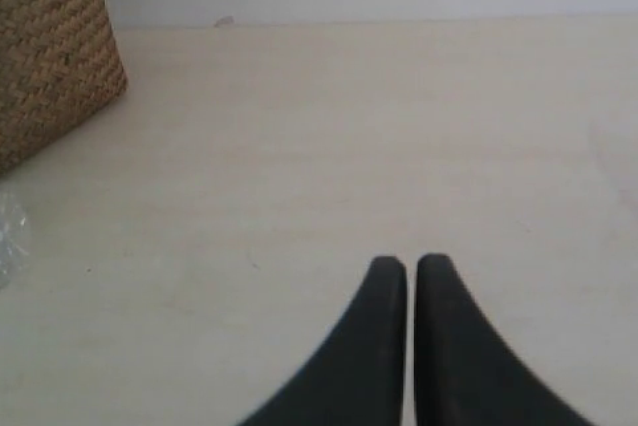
Range to the basket at pixel (47, 9) in inches?
18
Checking alignment with the basket at pixel (47, 9): does the arm go left or right?
left
